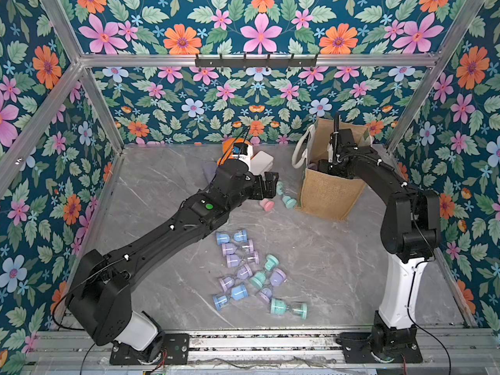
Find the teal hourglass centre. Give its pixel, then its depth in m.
(271, 261), 0.883 m
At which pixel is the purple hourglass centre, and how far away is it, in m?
(226, 282), 0.832 m
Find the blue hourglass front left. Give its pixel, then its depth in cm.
(215, 297), 80.7 cm
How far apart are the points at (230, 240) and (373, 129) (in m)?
0.770
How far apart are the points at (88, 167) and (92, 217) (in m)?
0.188
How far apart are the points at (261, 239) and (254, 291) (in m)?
0.171
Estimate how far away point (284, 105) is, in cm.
111.5
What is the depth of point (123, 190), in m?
1.095
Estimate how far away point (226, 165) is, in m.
0.608
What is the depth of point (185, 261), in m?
0.912
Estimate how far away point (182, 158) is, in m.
1.193
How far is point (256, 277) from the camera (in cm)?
84.5
